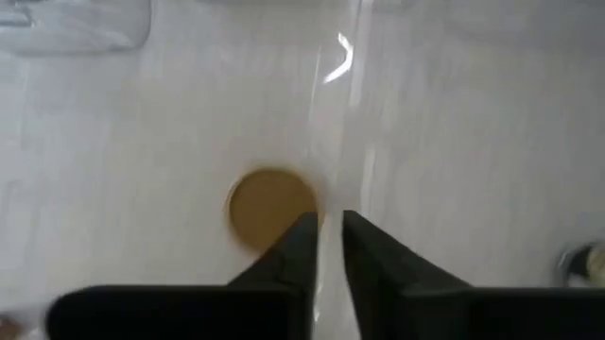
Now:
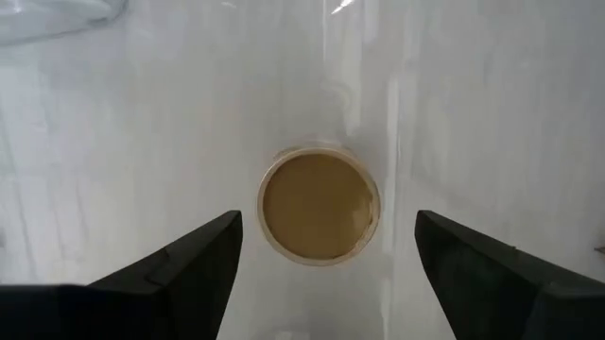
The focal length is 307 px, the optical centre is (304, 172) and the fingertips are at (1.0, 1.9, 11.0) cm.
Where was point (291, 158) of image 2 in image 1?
[261, 170]
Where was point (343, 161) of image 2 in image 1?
[304, 183]
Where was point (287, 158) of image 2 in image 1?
[258, 169]
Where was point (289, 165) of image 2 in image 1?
[258, 175]
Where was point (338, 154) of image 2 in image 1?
[302, 177]
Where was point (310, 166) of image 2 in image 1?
[275, 178]
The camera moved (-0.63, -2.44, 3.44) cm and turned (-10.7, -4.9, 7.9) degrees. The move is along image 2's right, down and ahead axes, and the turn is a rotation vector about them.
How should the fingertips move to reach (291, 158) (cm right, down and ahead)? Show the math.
In image 1: (261, 170)
Lens distortion: small
With the camera's turn undone = (261, 170) rotated by (10.7, 4.9, -7.9) degrees = (283, 117)
Disparity in y = 117 − 158 = -41 px
Pixels from centre = 117 − 172 = -55 px
Depth = (focal length × move down − pixels from centre × move ahead) / disparity = (307 × (-2.44) − (-55) × 3.44) / (-41) = (-749.08 − (-189.2)) / (-41) = -559.88 / (-41) = 13.7 cm
Right of the camera = (x − centre x) × depth / focal length = (291 − 304) × 13.7 / 307 = -0.6 cm
Down from the camera = (y − centre y) × depth / focal length = (158 − 172) × 13.7 / 307 = -0.6 cm
From the fingertips = (right, down, depth) − fingertips = (-0.6, -0.6, 13.7) − (1.0, 1.9, 11.0) = (-1.6, -2.5, 2.7) cm
Would closing now pinch that exact spot? no
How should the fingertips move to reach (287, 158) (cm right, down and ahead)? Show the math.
In image 1: (258, 169)
Lens distortion: small
With the camera's turn undone = (258, 169) rotated by (10.7, 4.9, -7.9) degrees = (280, 116)
Disparity in y = 116 − 158 = -42 px
Pixels from centre = 116 − 172 = -56 px
Depth = (focal length × move down − pixels from centre × move ahead) / disparity = (307 × (-2.44) − (-56) × 3.44) / (-42) = (-749.08 − (-192.64)) / (-42) = -556.44 / (-42) = 13.2 cm
Right of the camera = (x − centre x) × depth / focal length = (287 − 304) × 13.2 / 307 = -0.7 cm
Down from the camera = (y − centre y) × depth / focal length = (158 − 172) × 13.2 / 307 = -0.6 cm
From the fingertips = (right, down, depth) − fingertips = (-0.7, -0.6, 13.2) − (1.0, 1.9, 11.0) = (-1.7, -2.5, 2.2) cm
Would closing now pinch that exact spot? no
